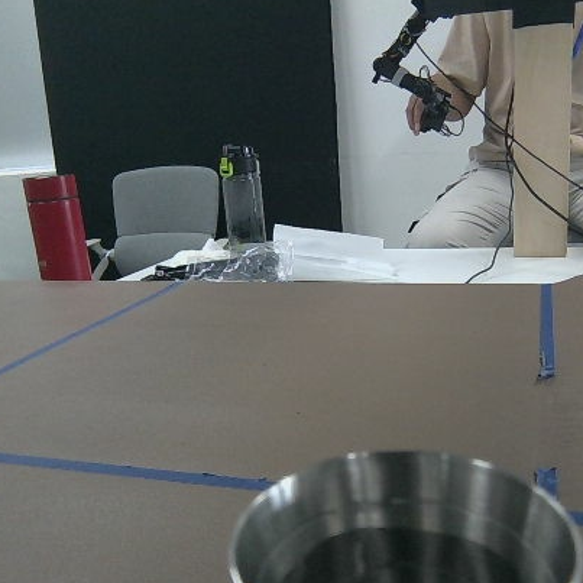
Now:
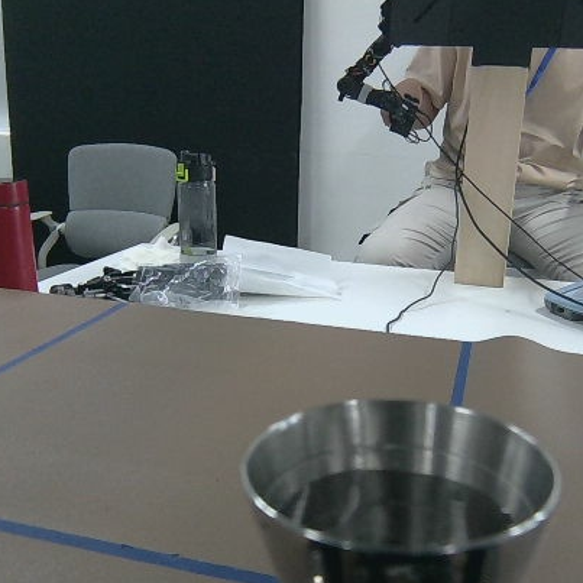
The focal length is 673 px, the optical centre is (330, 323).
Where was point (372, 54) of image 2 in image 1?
[407, 32]
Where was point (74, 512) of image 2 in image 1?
[148, 450]
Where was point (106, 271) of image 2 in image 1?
[158, 268]
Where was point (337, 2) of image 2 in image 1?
[365, 5]
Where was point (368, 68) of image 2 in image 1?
[403, 49]
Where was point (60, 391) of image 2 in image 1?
[123, 353]
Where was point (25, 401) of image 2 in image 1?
[88, 363]
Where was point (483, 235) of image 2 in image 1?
[542, 201]
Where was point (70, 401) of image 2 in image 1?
[134, 360]
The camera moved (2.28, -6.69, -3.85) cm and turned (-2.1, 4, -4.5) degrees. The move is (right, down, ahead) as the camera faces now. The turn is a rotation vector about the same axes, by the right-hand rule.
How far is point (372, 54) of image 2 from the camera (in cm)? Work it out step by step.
Match in image 1: (407, 32)
Lens distortion: small
Without the rotation = (407, 32) rotated by (2.1, -4, 4.5) degrees = (384, 10)
Shift in y = 10 - 54 = -44 px
Pixels from centre = 10 - 323 = -313 px
Depth = (focal length × move down - pixels from centre × move ahead) / shift = (673 × (-6.69) - (-313) × (-3.85)) / (-44) = (-4502.37 - 1205.05) / (-44) = -5707.42 / (-44) = 129.7 cm
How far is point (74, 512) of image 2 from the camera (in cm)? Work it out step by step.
Match in image 1: (148, 450)
Lens distortion: small
Without the rotation = (148, 450) rotated by (2.1, -4, 4.5) degrees = (89, 410)
Shift in y = 410 - 512 = -102 px
Pixels from centre = 410 - 323 = 87 px
Depth = (focal length × move down - pixels from centre × move ahead) / shift = (673 × (-6.69) - 87 × (-3.85)) / (-102) = (-4502.37 - (-334.95)) / (-102) = -4167.42 / (-102) = 40.9 cm
